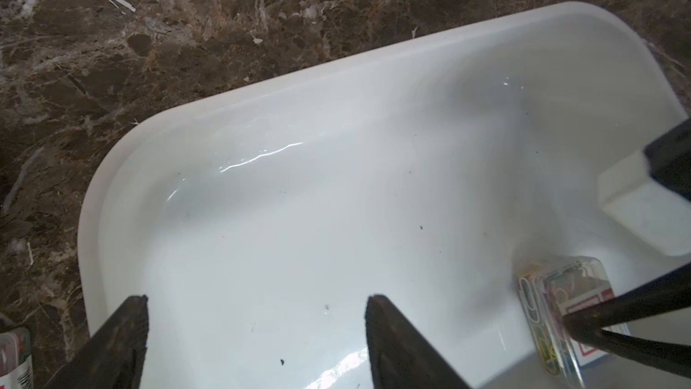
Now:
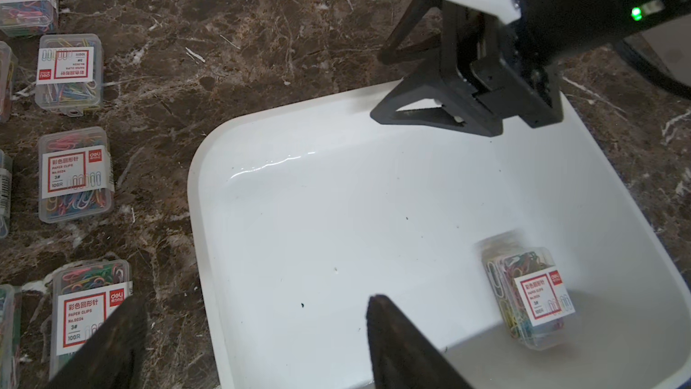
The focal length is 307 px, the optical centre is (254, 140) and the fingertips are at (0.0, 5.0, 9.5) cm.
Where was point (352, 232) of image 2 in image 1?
[349, 254]
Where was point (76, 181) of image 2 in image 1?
out of view
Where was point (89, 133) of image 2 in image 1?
out of view
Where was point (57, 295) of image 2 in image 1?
out of view
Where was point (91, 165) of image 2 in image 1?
out of view
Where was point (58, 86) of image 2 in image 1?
out of view
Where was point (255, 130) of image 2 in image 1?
[207, 122]
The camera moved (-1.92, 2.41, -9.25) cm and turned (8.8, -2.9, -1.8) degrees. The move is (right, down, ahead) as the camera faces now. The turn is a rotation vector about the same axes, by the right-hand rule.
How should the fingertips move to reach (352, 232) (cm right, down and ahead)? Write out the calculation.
Match in image 1: (349, 254)
Lens distortion: small
Without the rotation = (349, 254) rotated by (-8.8, 2.9, 1.8) degrees = (369, 318)
Disparity in y = 318 - 232 = 86 px
Pixels from centre = 318 - 140 = 178 px
Depth = (focal length * move down - pixels from centre * move ahead) / disparity = (307 * 2.41 - 178 * (-9.25)) / 86 = (739.87 - (-1646.5)) / 86 = 2386.37 / 86 = 27.7 cm
Right of the camera: about 8.9 cm
Down from the camera: about 7.9 cm
Offset = (right, down, depth) - fingertips = (8.9, 7.9, 27.7) - (0.0, 5.0, 9.5) = (8.9, 2.9, 18.2) cm
Between the fingers? no
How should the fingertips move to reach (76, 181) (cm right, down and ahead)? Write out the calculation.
Match in image 1: out of view, so can't triangulate
Depth: about 24.6 cm
Right of the camera: about -14.3 cm
Down from the camera: about 3.1 cm
Offset = (right, down, depth) - fingertips = (-14.3, 3.1, 24.6) - (0.0, 5.0, 9.5) = (-14.3, -1.9, 15.1) cm
Between the fingers? no
